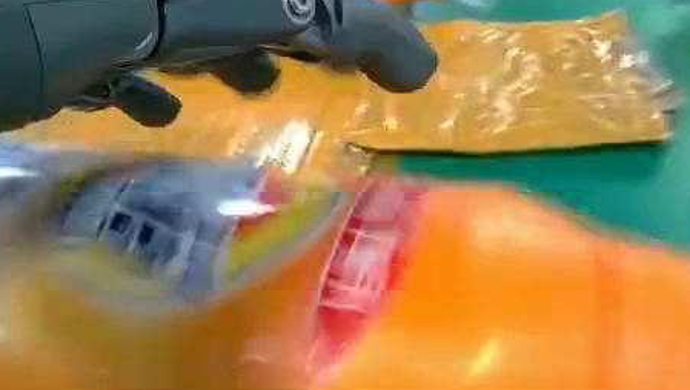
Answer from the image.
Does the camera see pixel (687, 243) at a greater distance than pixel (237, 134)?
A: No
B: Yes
A
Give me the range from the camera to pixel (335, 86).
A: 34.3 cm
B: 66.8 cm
A
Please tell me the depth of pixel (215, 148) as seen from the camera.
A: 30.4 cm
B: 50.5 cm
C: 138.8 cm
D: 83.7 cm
A
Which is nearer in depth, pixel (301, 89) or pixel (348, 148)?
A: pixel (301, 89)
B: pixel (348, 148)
B
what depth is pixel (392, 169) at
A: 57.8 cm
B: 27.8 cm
B
